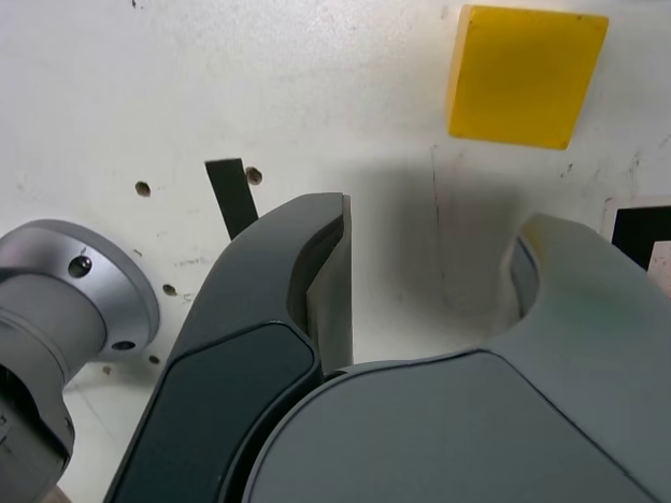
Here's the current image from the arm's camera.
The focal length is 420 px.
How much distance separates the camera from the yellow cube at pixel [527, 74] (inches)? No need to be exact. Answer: 5 in
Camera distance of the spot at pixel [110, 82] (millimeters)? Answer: 197 mm
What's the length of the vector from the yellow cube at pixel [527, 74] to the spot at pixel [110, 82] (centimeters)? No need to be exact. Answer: 18 cm
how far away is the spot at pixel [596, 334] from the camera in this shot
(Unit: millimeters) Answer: 66 mm
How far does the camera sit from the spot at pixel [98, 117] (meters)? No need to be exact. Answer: 0.21 m
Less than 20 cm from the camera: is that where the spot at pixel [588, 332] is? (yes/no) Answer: Yes
